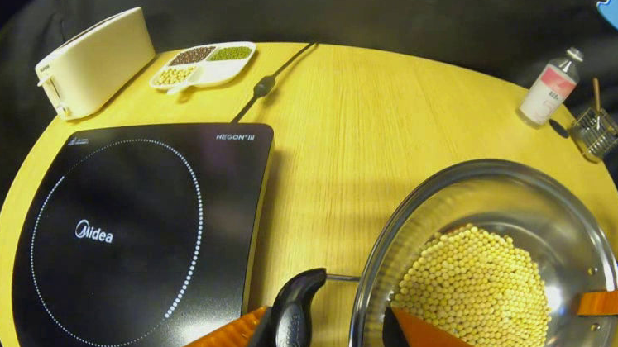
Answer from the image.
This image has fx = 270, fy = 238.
The 3D distance between point (x=178, y=261) and point (x=120, y=191) comes to 9.5 centimeters.
Subtracting the depth of point (x=178, y=261) from that of point (x=120, y=191) gives 3.1 centimeters.
The distance between the lens and point (x=403, y=98) is 32.8 centimeters.
In this image, the depth of point (x=170, y=189) is roughly 18.7 centimeters.
The difference in camera distance, point (x=477, y=238) minus point (x=126, y=268), is 4.4 centimeters.
Relative to the camera, point (x=189, y=196) sits at a depth of 18.3 centimeters.
The distance of point (x=477, y=238) from point (x=170, y=189) is about 26.0 centimeters.
The distance separating point (x=126, y=268) and point (x=189, y=196) is roughly 8.0 centimeters.
